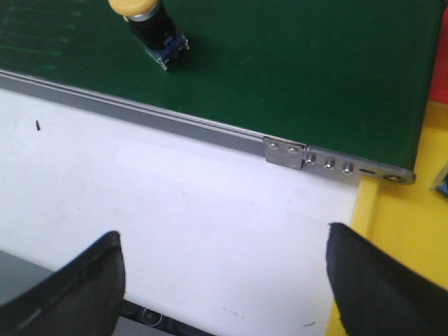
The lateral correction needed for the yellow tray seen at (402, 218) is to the right.
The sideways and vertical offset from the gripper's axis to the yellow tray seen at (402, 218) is 153 mm right and 83 mm down.
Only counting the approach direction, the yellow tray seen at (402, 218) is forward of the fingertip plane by 168 mm.
